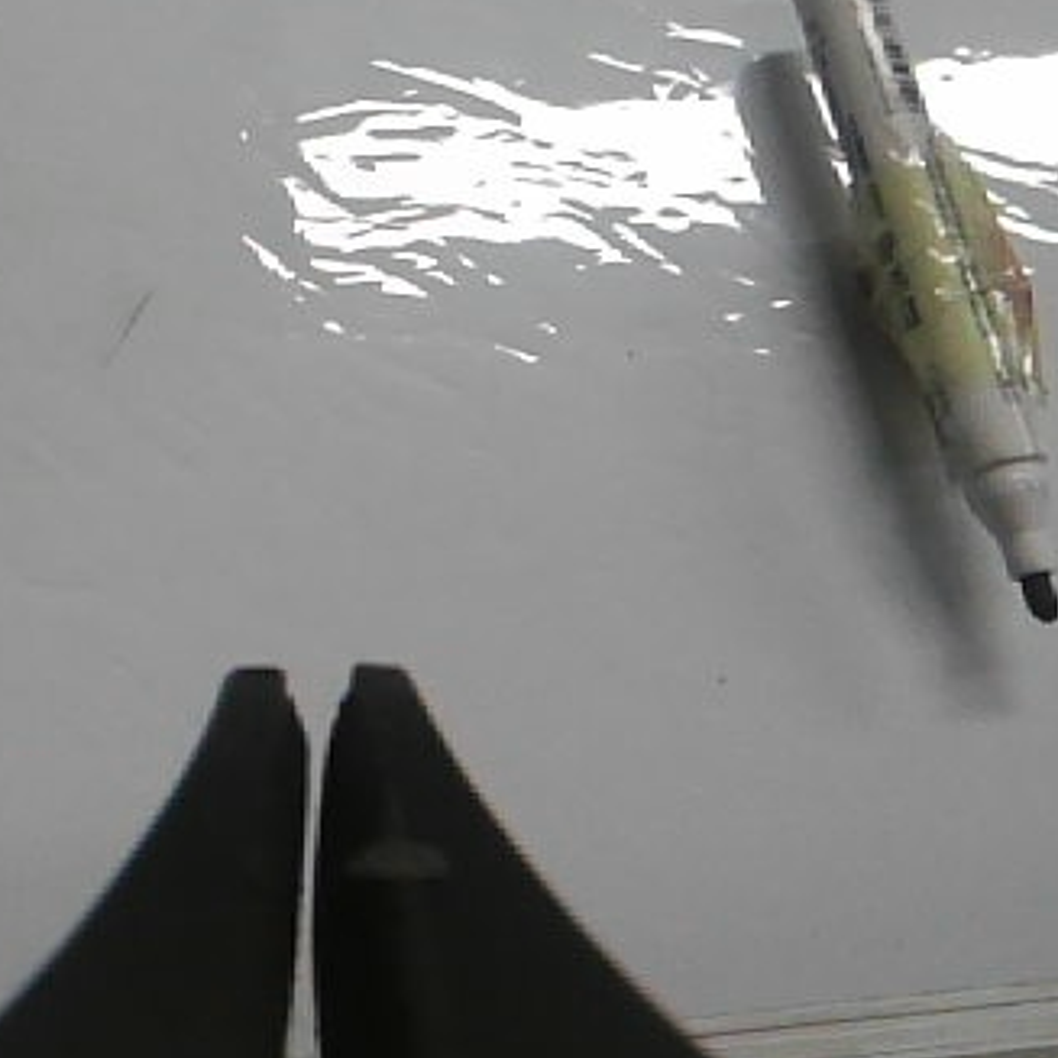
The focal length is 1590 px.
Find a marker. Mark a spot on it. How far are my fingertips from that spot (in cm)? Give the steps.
Where the fingertips would meet: at (310, 784), depth ~ 11.6 cm
Marker: at (949, 296), depth ~ 27.6 cm
Ahead = object depth - fingertip depth = 27.6 - 11.6 = 16.0 cm
Right of the fingertips ~ 10.9 cm
Down from the fingertips ~ -3.9 cm
Straight-line distance = sqrt(ahead**2 + right**2 + down**2) = sqrt(16.0**2 + 10.9**2 + (-3.9)**2) = 19.7 cm
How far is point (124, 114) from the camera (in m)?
0.32
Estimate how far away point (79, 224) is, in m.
0.31
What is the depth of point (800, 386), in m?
0.30
